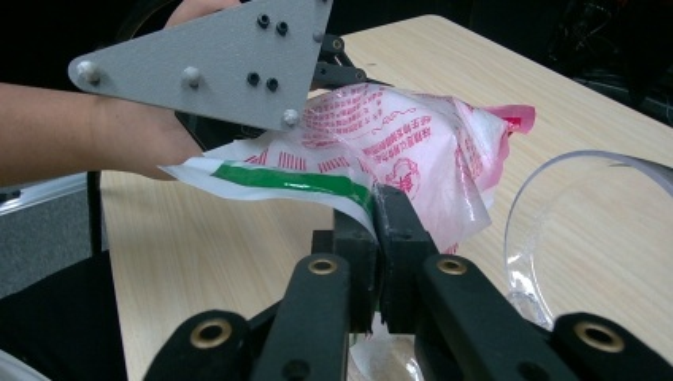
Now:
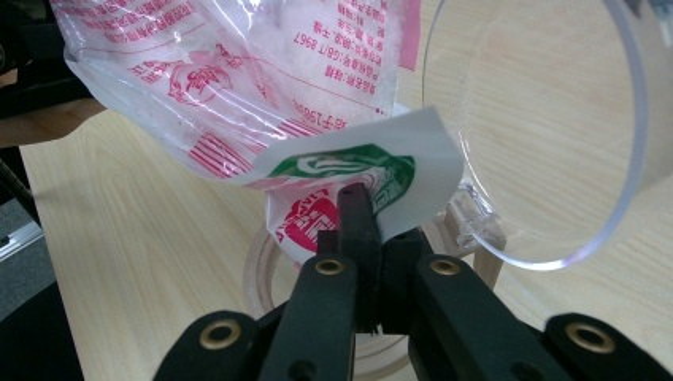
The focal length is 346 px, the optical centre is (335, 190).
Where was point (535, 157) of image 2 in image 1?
[564, 261]
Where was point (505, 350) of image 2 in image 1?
on the gripper
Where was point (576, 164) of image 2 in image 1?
[600, 276]
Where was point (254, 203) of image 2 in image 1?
[304, 240]
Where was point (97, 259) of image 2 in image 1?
[151, 256]
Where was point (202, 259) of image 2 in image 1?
[249, 281]
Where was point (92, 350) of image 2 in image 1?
[137, 342]
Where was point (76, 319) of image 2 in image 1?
[125, 309]
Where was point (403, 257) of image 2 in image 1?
on the gripper
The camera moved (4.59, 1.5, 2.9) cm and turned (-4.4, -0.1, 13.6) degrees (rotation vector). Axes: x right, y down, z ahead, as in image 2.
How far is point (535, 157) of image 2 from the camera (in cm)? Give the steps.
In image 1: (564, 261)
Lens distortion: small
Without the rotation = (564, 261) rotated by (4.4, 0.1, -13.6) degrees = (570, 179)
Disparity in x = 570 − 535 = 35 px
Pixels from centre = 570 − 335 = 235 px
Depth = (focal length × move right − pixels from centre × move ahead) / disparity = (346 × 4.59 − 235 × 2.9) / 35 = (1588.14 − 681.5) / 35 = 906.64 / 35 = 25.9 cm
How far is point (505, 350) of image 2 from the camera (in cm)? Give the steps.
In image 1: it moves with the camera, so can't triangulate
Depth by eye ≈ 5.1 cm
